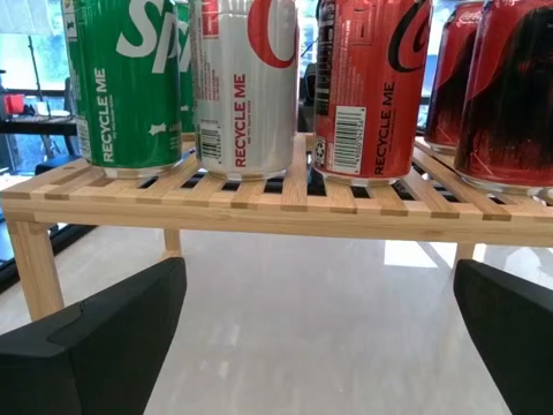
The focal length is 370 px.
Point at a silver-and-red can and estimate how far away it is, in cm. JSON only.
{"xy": [243, 29], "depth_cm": 20.3}
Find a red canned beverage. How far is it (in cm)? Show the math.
Position in the image: (375, 30)
Edge pixels: (316, 88), (420, 94)
Apparent span = √((420 - 316)² + (94 - 88)²) = 104 px
True span ≈ 6.1 cm
Distance from the camera = focal length · true span / apparent span = 370 · 6.1 / 104 = 21.7 cm
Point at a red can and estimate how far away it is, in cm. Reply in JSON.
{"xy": [461, 24], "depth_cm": 31.6}
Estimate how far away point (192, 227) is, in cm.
21.5
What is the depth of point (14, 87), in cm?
330.8
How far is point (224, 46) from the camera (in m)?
0.21
